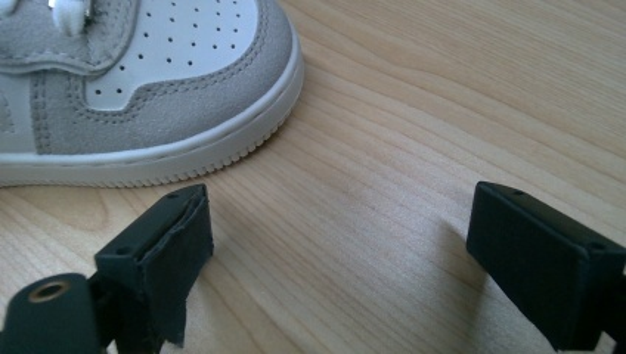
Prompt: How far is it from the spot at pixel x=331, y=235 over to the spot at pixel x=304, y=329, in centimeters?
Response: Close to 2.9 centimetres.

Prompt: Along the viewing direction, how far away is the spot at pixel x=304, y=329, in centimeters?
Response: Depth: 9.0 centimetres.

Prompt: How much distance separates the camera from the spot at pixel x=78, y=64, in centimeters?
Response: Estimated at 8.1 centimetres.

